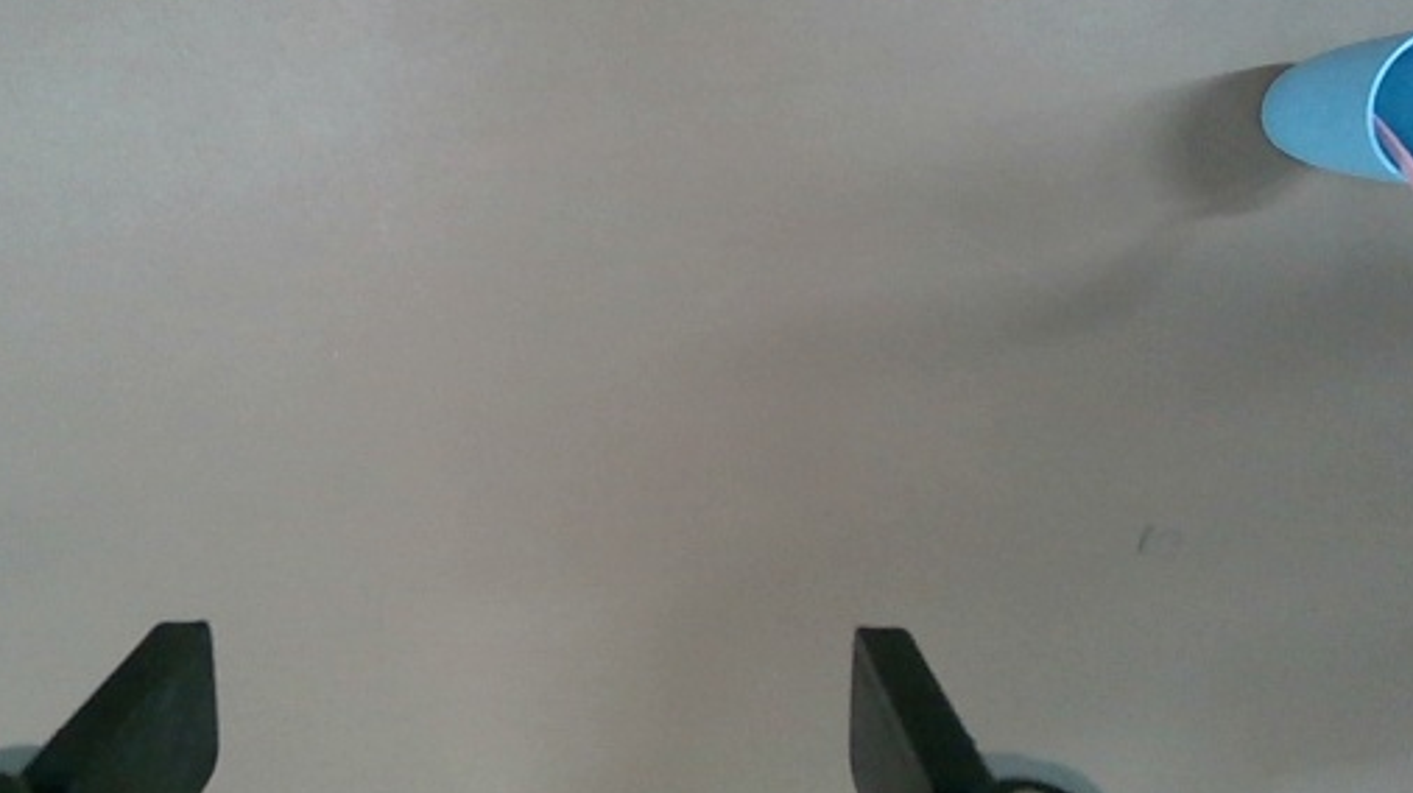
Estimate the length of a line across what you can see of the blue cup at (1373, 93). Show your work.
Real size ≈ 7.0 cm
Edge pixels: (1373, 40), (1373, 177)
Size in pixels = 177 - 40 = 137 px
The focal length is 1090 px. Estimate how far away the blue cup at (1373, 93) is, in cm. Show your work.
Distance from the camera = focal length · real size / size in pixels = 1090 · 7.0 / 137 = 55.7 cm
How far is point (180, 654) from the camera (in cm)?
13.9
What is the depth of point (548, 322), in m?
0.630
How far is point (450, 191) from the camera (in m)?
0.618
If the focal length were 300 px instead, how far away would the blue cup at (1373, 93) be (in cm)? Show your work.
Distance from the camera = focal length · real size / size in pixels = 300 · 7.0 / 137 = 15.3 cm
